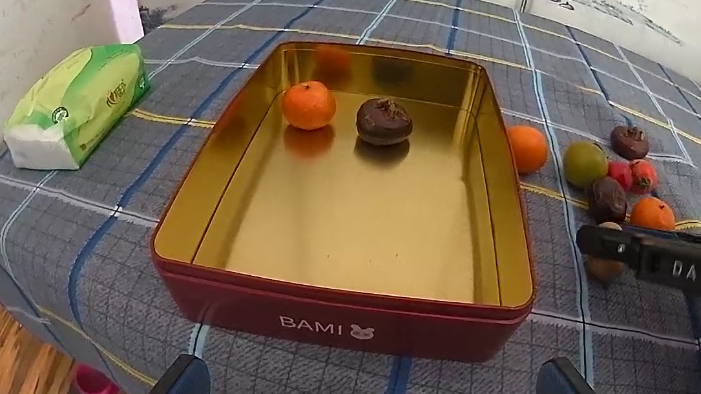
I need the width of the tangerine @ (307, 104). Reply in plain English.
It measures about 4.0 cm.
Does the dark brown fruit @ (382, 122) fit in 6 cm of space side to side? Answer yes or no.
Yes.
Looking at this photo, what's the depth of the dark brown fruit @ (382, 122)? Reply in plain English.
Close to 27.9 cm.
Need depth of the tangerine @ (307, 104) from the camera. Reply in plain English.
The depth is 27.7 cm.
